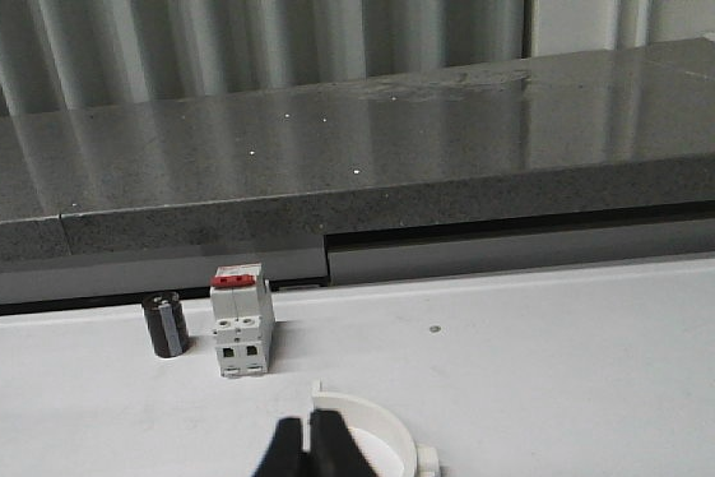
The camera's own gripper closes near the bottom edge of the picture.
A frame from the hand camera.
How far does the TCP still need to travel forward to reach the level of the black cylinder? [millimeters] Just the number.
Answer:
357
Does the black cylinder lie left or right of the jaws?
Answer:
left
